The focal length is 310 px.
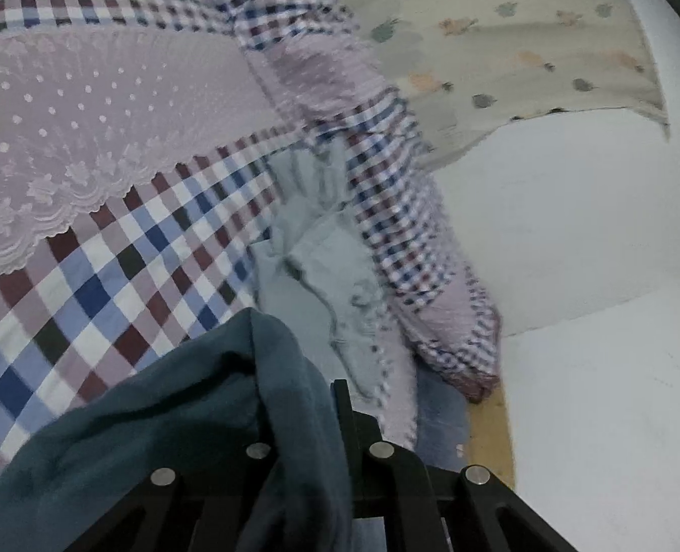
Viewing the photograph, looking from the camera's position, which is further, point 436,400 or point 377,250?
point 436,400

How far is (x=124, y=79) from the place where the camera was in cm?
23.9

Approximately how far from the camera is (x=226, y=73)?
17.48 inches

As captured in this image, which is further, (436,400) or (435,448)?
(436,400)

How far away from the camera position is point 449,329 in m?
1.036

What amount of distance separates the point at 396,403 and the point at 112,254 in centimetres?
84.7

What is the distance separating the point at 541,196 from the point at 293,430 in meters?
1.495

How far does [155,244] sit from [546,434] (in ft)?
5.221

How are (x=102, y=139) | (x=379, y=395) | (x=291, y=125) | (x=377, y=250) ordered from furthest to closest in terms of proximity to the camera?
(x=377, y=250)
(x=379, y=395)
(x=291, y=125)
(x=102, y=139)

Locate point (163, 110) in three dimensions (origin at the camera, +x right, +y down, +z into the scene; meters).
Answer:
(-0.210, -0.213, 0.298)

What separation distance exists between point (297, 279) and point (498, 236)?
121.8 cm

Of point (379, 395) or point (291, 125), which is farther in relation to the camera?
point (379, 395)

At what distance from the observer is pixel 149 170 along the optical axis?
0.268 meters

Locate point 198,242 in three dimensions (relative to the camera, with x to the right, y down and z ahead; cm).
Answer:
(-15.5, -4.0, 31.6)

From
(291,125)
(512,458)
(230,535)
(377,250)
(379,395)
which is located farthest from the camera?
(512,458)

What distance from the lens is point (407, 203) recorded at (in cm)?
83.1

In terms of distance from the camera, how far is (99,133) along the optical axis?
0.675 ft

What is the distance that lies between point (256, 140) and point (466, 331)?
0.944 meters

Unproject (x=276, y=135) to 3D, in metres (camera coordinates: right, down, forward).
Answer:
(-0.119, -0.281, 0.563)

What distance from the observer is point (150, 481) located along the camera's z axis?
0.057 metres

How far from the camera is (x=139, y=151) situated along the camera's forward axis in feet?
0.842

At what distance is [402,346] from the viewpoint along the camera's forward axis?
3.502 ft

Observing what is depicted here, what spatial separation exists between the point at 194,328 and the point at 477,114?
125.9cm
